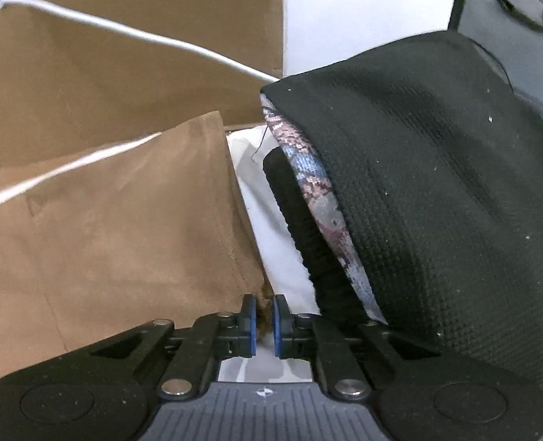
Q: which of the point at 171,222 and the point at 336,7 does the camera see from farther away
A: point at 336,7
Q: The point at 403,341 and the point at 257,233: which is further from the camera?
A: point at 257,233
Q: Which one's further back, the point at 133,157 or the point at 241,340?
A: point at 133,157
Q: Has the point at 247,59 got more than 15 centimeters of space between it and the camera? Yes or no?
A: Yes.
